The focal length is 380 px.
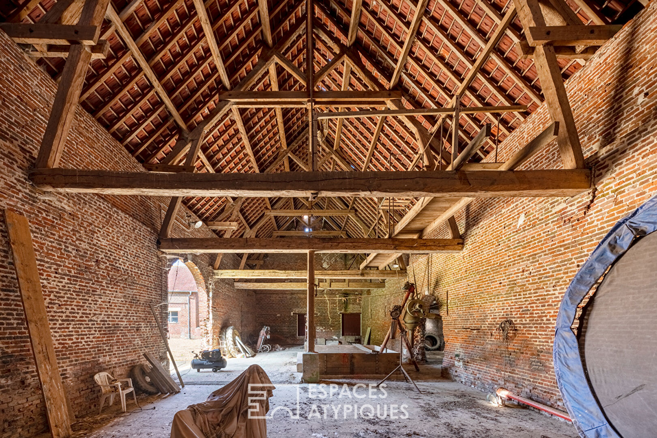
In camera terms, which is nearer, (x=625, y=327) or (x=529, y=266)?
(x=625, y=327)

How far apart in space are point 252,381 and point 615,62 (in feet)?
18.5

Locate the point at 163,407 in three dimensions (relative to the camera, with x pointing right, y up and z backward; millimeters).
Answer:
(-2797, -3196, -6469)

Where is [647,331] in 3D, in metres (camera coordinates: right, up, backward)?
(2.47, -0.87, -2.95)

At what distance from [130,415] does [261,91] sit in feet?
21.7

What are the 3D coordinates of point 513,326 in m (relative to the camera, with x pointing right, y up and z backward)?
(3.20, -1.86, -6.60)

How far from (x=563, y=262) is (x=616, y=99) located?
2207 millimetres

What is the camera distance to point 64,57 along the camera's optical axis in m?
5.17

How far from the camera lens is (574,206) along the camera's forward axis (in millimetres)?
5234

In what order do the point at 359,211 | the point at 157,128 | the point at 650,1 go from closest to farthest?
the point at 650,1 → the point at 157,128 → the point at 359,211

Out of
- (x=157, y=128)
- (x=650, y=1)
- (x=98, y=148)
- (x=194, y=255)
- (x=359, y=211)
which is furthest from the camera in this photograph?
(x=359, y=211)

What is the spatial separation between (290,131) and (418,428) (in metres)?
9.84

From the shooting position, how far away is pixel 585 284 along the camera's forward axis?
373 cm

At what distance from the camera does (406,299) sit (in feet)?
34.9

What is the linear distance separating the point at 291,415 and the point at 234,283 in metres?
11.4

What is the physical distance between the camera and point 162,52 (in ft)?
22.1

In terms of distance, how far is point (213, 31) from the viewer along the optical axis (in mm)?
7180

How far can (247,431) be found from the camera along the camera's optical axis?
3750mm

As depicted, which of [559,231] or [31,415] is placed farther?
[559,231]

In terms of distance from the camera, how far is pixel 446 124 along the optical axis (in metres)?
8.23

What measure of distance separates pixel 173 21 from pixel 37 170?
348cm

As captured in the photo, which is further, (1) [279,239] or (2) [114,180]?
(1) [279,239]

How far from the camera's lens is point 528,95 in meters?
6.22
